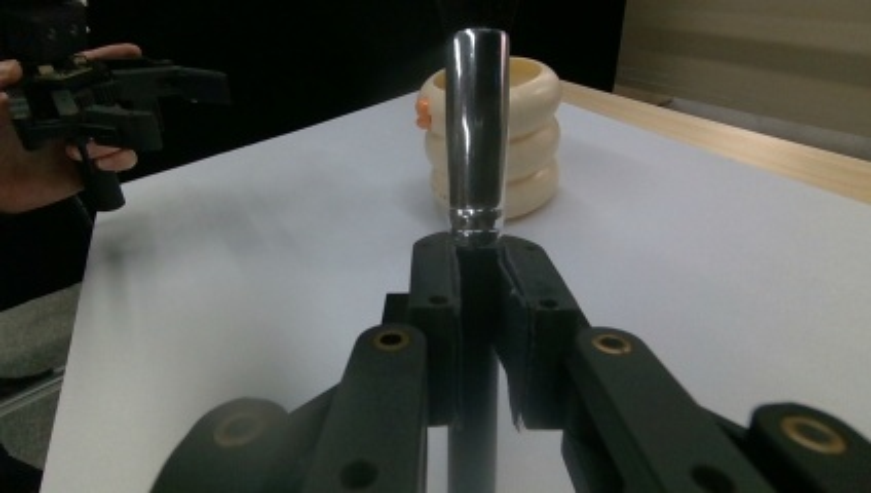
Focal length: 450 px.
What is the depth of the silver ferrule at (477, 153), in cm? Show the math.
Real size ≈ 3.9 cm
Opposite edges: (477, 29), (477, 245)
Size in pixels = 245 - 29 = 216 px
Depth = focal length · real size / size in pixels = 450 · 3.9 / 216 = 8.1 cm
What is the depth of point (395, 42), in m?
0.893
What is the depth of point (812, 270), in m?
0.256
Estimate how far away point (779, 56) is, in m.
1.184
